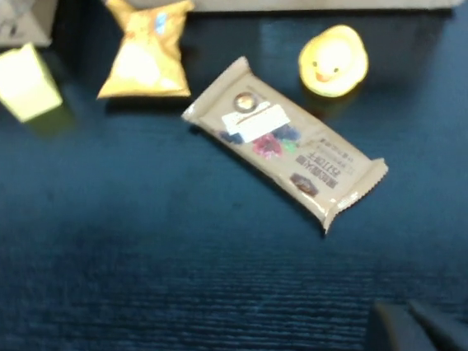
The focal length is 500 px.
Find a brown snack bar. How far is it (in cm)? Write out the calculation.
Position in the image: (284, 141)
Edge pixels: (212, 82), (359, 199)
Size in pixels = √((359 − 212)² + (199 − 82)²) = 188 px
Actual size ≈ 13.6 cm
Distance from the camera = focal length × actual size ÷ size in pixels = 500 × 13.6 ÷ 188 = 36.2 cm
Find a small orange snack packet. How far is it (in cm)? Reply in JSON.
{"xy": [147, 68], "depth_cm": 37.3}
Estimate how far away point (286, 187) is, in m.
0.34
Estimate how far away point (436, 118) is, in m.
0.36
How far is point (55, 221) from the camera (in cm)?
36.4
